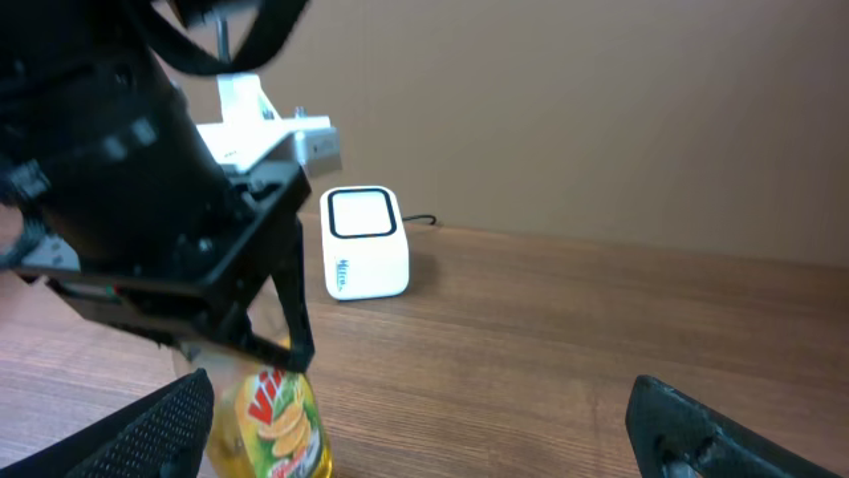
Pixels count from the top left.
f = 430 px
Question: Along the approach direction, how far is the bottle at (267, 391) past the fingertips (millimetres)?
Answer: 58

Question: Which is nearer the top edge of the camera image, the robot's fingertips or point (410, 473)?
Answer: the robot's fingertips

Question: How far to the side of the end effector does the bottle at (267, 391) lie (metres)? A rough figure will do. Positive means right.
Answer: -0.06

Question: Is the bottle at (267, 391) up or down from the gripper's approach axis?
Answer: down

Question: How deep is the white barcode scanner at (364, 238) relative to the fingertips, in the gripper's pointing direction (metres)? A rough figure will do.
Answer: 0.35

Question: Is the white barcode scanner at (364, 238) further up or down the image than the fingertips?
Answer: up

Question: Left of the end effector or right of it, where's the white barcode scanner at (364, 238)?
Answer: left

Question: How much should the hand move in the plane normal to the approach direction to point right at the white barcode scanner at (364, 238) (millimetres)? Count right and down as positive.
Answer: -63, 122

